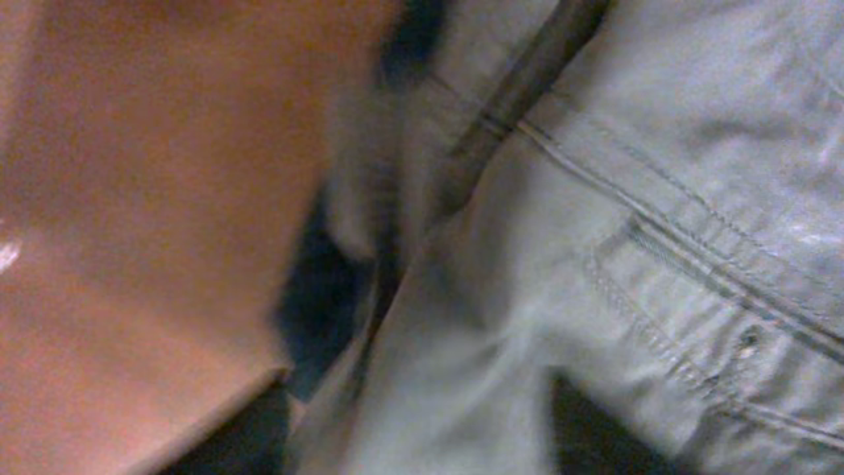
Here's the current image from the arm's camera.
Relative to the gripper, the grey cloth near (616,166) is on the right.
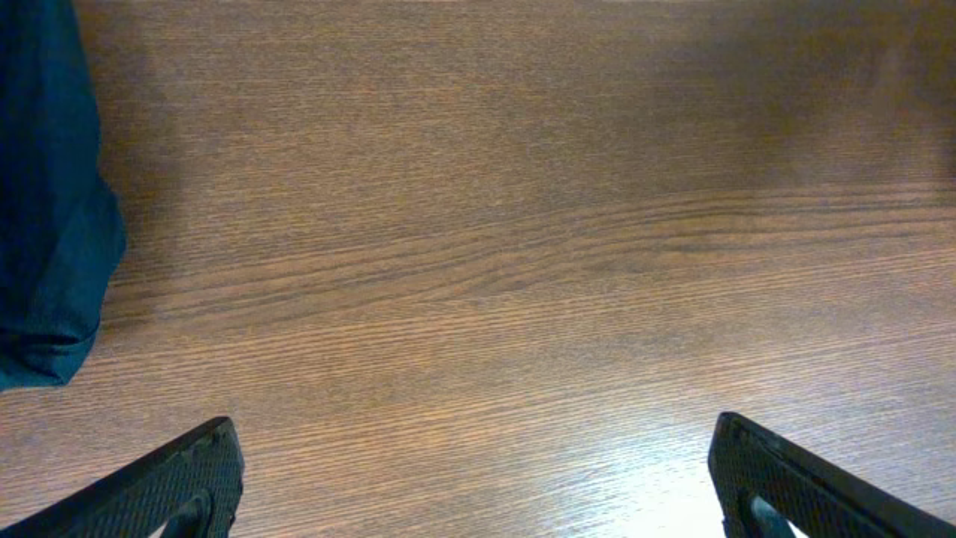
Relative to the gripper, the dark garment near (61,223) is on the left.
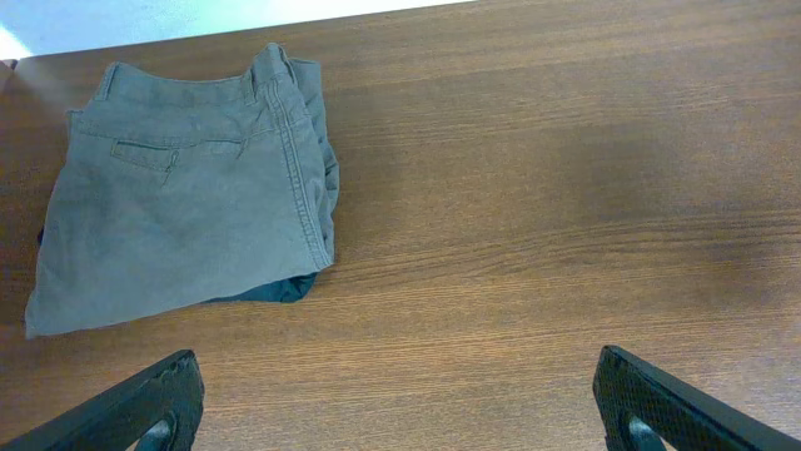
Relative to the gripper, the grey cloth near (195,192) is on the left.
